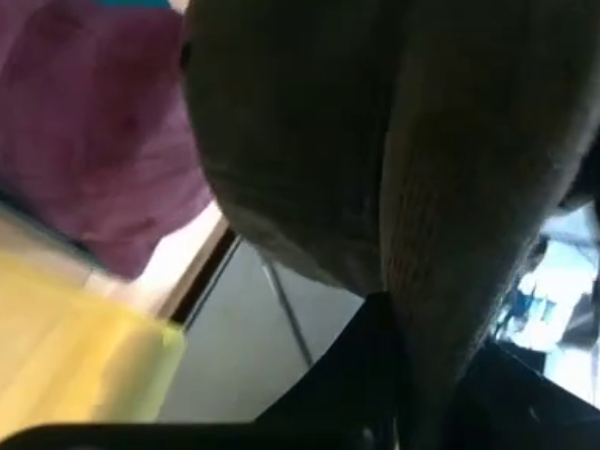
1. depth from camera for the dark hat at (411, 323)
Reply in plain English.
In camera coordinates, the dark hat at (411, 323) has a depth of 8.7cm.
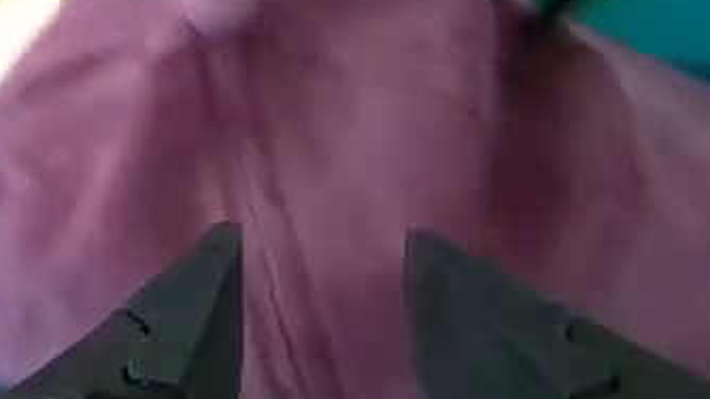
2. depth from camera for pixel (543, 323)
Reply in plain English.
In camera coordinates, pixel (543, 323) has a depth of 7.8cm.
